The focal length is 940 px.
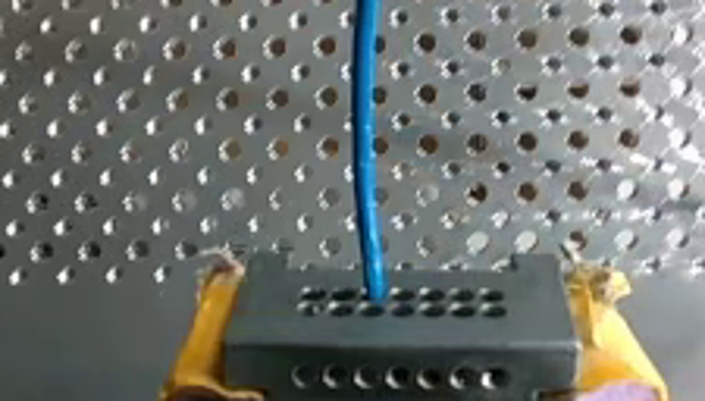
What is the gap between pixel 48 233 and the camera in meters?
0.418

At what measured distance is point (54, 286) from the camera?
41.9cm

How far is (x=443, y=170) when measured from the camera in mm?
397

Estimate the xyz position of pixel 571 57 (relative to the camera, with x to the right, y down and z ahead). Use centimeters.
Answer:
(9.0, -5.8, 38.7)

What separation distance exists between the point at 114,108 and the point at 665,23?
0.761 ft

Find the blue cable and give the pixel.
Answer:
(368, 61)

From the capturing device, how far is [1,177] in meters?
0.419

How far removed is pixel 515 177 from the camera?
0.393 meters

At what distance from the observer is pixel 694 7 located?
0.381 m

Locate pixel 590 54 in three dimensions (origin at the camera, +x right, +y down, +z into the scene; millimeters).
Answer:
(98, -60, 386)

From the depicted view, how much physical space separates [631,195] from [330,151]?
0.128 meters

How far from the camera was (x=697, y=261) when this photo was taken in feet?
1.273

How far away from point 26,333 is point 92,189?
0.071 metres

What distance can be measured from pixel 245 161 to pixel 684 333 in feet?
0.656

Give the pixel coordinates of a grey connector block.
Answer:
[396, 346]

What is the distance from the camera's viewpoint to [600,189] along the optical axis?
15.35 inches
